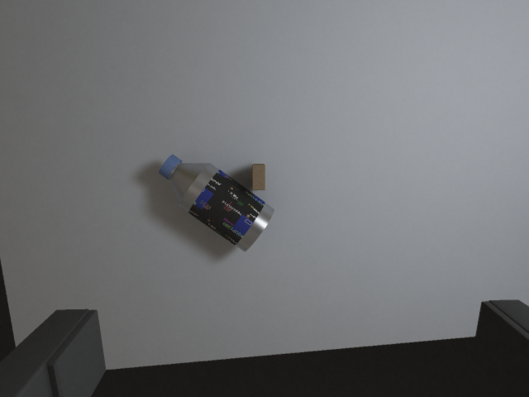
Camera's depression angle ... 83 degrees
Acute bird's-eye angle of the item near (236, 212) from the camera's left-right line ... 36 degrees
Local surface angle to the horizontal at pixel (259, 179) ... 0 degrees
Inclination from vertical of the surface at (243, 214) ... 73 degrees
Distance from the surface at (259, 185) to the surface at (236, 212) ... 42 millimetres
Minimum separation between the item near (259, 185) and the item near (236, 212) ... 6 millimetres
